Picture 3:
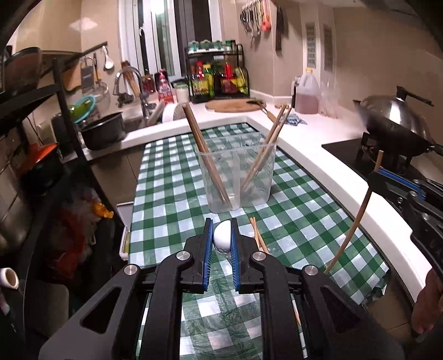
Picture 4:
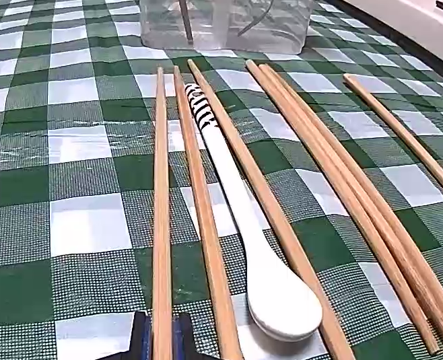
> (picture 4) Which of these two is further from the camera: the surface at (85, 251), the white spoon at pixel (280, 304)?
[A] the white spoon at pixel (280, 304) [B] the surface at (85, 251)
B
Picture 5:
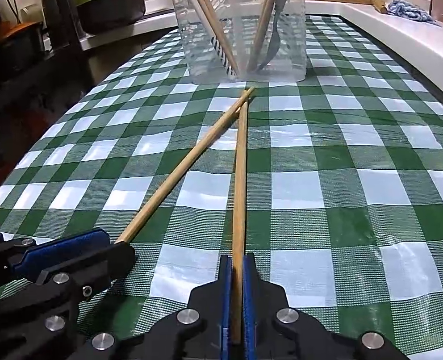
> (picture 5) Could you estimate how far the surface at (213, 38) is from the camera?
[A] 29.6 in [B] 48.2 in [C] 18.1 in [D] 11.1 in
D
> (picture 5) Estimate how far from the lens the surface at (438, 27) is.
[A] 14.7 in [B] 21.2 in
A
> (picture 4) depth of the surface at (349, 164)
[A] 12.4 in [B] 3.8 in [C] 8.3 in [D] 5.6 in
C
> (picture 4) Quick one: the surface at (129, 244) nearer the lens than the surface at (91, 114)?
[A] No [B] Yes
B
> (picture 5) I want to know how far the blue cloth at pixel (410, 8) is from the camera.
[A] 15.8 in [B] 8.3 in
A
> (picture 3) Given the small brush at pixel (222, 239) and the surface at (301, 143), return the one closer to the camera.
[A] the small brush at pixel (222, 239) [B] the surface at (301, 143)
A
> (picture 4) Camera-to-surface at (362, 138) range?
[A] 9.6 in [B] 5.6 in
A
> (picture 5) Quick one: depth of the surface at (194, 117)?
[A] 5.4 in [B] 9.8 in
B
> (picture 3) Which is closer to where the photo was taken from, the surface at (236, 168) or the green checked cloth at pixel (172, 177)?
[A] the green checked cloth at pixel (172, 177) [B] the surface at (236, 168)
B
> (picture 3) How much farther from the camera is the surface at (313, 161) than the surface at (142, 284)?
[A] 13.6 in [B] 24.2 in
A
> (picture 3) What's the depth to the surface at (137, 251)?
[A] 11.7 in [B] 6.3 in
A
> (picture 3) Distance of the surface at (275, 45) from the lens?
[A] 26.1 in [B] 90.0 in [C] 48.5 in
A
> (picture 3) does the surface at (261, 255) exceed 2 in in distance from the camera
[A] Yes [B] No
A
